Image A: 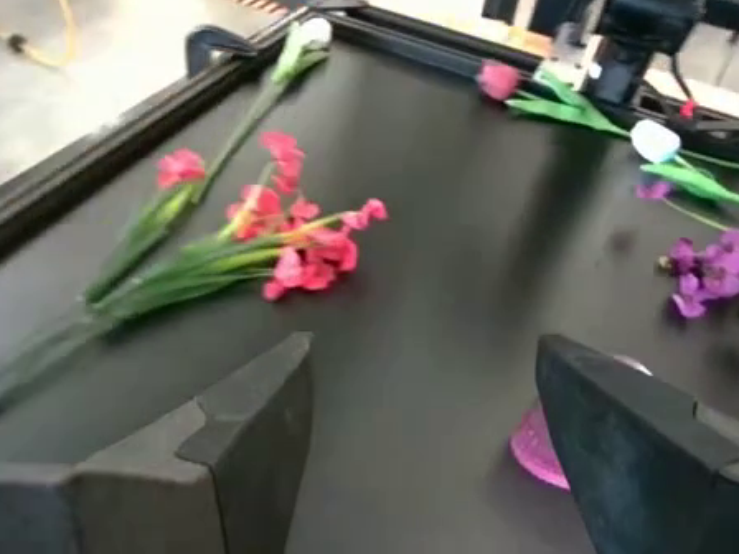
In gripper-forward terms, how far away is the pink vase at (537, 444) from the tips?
~144 mm.
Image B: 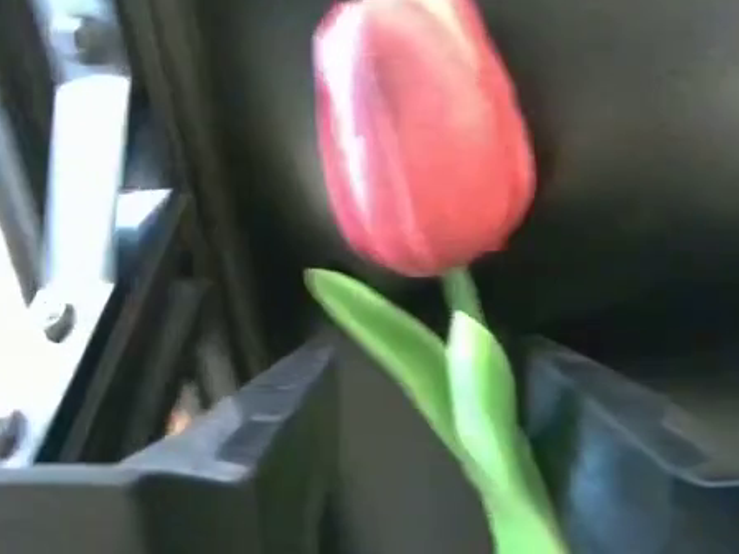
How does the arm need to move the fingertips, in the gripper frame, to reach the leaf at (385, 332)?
Left 9 mm, then up 4 mm, then forward 2 mm.
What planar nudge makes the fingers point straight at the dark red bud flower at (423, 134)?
Left 4 mm, then up 46 mm.
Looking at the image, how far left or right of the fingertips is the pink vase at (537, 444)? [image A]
Right 75 mm.
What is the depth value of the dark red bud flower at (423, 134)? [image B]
~82 mm.
